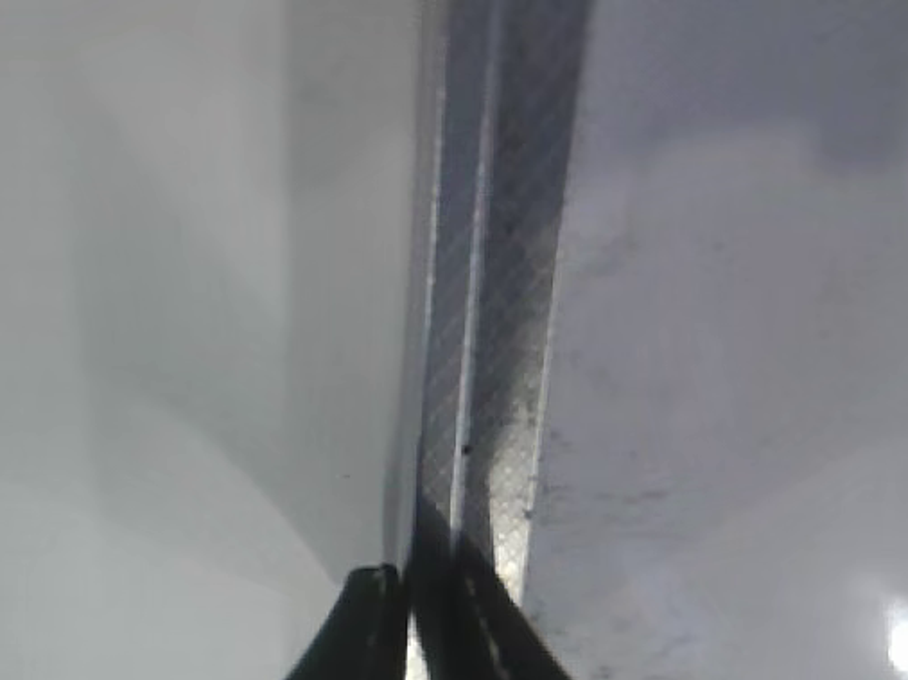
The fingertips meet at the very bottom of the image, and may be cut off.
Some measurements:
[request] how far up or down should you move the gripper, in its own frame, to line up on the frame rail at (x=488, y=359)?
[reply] up 4.1 cm
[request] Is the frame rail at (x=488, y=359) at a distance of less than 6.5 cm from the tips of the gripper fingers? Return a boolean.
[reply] true
